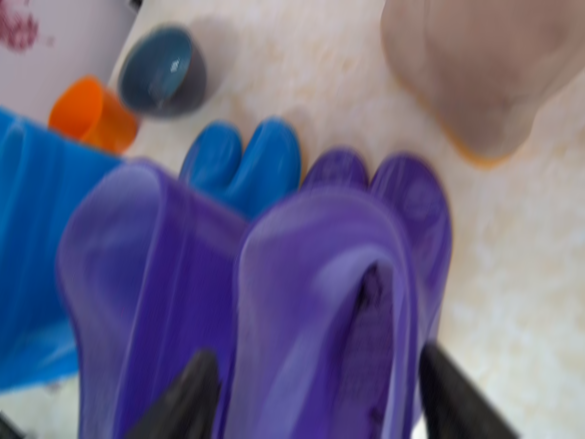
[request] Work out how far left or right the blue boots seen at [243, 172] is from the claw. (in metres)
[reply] 0.087 to the left
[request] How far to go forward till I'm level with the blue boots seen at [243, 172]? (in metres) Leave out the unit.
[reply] 0.264
